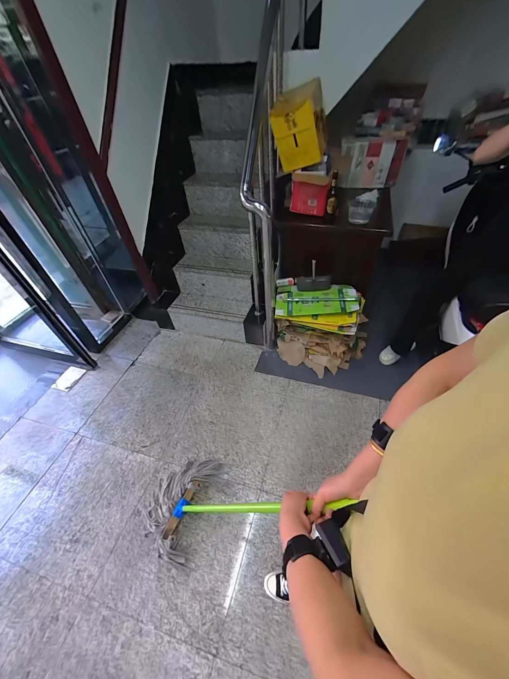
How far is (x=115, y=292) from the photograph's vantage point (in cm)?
230.4

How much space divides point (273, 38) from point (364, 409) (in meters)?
2.03

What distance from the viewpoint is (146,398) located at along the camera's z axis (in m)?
1.71

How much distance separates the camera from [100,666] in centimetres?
84.3

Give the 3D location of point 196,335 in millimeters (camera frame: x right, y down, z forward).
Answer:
(-468, 0, 2141)

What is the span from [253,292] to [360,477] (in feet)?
5.43

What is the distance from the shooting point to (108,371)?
1.91 meters

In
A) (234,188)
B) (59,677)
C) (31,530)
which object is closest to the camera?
(59,677)

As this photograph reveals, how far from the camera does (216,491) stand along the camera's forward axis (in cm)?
125.3

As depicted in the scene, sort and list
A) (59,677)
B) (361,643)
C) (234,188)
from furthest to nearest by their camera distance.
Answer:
1. (234,188)
2. (59,677)
3. (361,643)

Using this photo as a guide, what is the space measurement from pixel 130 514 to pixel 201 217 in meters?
2.09

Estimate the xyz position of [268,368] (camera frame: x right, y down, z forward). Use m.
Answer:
(0.109, 0.236, 1.833)

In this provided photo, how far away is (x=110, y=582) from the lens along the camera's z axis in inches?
40.20

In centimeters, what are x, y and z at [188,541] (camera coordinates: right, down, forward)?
(-30.1, 94.5, 110.1)

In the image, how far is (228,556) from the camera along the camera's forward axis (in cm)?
105.9

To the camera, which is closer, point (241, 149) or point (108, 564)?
point (108, 564)

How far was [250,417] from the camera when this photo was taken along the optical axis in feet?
5.11

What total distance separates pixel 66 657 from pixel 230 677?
2.086 ft

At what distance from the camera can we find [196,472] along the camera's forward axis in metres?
1.32

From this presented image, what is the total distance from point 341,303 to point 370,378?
56.6cm

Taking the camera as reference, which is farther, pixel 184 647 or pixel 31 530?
pixel 31 530

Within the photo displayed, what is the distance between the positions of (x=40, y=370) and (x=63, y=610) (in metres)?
1.61
